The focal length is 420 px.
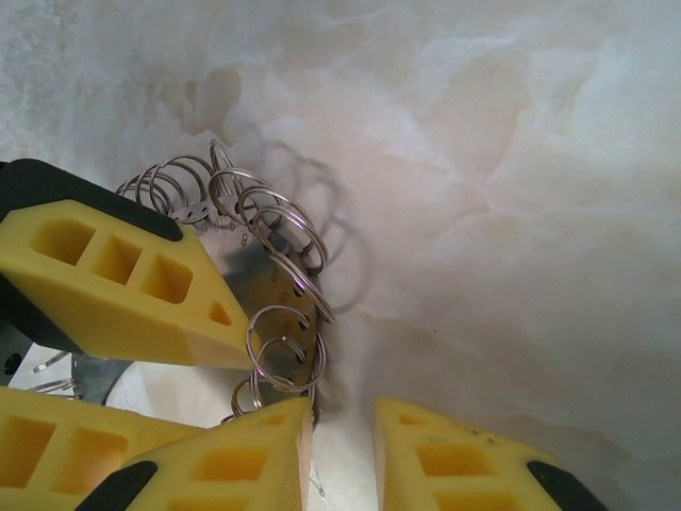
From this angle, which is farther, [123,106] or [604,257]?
[123,106]

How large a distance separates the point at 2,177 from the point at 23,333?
0.05 m

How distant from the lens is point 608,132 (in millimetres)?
73

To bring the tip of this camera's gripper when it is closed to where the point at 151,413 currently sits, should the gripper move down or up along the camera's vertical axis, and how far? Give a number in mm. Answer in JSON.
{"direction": "down", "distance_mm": 26}

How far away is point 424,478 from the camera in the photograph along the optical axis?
60 mm

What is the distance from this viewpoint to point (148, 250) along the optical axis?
0.325ft

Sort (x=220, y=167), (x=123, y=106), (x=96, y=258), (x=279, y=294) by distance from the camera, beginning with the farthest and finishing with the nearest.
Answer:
(x=123, y=106) > (x=220, y=167) > (x=279, y=294) > (x=96, y=258)

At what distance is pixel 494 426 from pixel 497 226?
40mm

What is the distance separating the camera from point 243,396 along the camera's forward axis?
13.0cm

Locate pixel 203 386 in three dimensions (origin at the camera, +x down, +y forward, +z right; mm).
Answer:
(44, 145, -48)

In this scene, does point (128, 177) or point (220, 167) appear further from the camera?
point (128, 177)

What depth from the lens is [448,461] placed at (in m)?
0.07

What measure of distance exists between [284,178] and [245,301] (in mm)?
40

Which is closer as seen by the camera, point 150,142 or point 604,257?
point 604,257

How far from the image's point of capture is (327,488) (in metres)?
0.11

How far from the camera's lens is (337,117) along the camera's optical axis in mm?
114

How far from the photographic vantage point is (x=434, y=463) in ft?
0.24

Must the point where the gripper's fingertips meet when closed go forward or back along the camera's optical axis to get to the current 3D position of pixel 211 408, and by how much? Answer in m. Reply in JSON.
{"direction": "forward", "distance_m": 0.048}

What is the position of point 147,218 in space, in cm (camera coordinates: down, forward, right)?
(-1.0, 10.3, -4.8)

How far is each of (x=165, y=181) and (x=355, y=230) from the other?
103 mm

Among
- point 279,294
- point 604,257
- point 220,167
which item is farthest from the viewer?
point 220,167

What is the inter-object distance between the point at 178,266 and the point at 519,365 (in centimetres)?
8.0

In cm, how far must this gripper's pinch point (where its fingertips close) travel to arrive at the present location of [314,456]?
2.5

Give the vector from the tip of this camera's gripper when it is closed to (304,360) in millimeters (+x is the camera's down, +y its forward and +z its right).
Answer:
(-9, 18, -10)

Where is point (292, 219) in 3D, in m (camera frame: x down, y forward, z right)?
(-0.011, 0.120, -0.014)

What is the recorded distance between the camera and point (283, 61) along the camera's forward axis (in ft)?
0.43

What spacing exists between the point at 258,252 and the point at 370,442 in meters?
0.06
